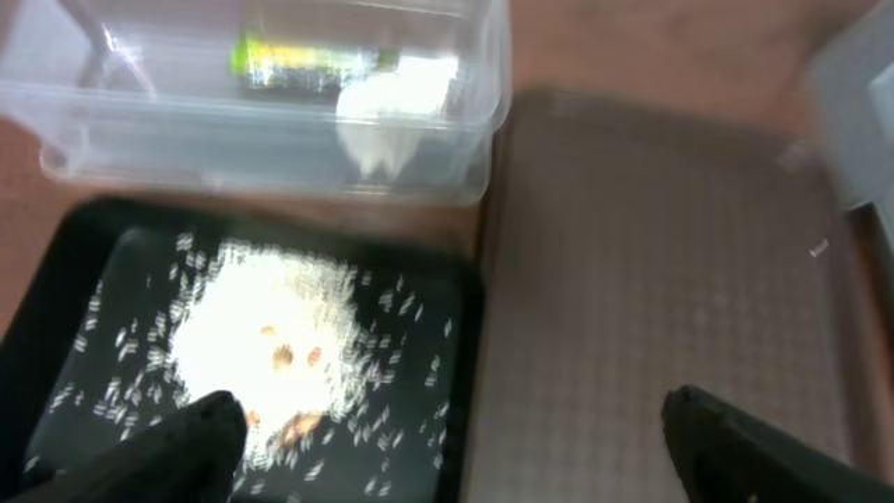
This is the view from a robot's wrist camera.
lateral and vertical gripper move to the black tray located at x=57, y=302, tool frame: 24.7 centimeters left / 8.0 centimeters down.
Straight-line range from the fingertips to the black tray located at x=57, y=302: 31.0 centimeters.
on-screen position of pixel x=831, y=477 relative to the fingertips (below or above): Below.
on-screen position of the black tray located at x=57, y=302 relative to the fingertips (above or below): Above.
